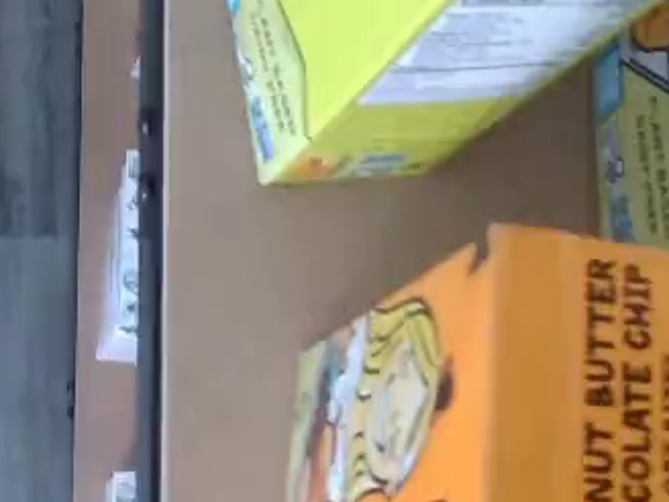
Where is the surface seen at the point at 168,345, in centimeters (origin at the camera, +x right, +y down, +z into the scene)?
(-4.3, 2.5, 32.1)

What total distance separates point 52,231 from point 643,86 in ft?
2.506

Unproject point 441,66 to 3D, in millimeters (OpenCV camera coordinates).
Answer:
(22, -38, 252)

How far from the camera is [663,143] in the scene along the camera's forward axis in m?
0.323

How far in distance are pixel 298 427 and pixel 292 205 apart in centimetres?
6.2

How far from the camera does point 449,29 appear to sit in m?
0.231

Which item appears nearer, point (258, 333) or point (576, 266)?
point (576, 266)

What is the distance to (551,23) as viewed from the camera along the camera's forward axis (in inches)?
9.31

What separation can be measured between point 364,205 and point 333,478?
10.0cm

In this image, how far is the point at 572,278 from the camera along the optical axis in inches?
7.43

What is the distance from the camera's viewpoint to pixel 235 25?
330 mm

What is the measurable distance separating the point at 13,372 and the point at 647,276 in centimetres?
86.6

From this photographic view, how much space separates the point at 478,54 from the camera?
24.8 cm

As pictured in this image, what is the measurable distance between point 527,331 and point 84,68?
84.6cm

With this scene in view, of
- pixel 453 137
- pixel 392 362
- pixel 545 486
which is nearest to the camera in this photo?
pixel 545 486

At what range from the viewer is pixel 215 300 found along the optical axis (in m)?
0.326

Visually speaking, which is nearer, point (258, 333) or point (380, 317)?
point (380, 317)

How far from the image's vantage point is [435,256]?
34.2 cm

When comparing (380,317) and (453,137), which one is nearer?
(380,317)

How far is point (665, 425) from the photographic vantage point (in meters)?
0.186

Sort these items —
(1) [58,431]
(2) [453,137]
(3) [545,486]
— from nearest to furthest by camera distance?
(3) [545,486]
(2) [453,137]
(1) [58,431]

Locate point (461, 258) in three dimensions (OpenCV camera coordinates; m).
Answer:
(0.021, 0.001, 0.202)

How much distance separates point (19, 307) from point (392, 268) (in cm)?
72.4
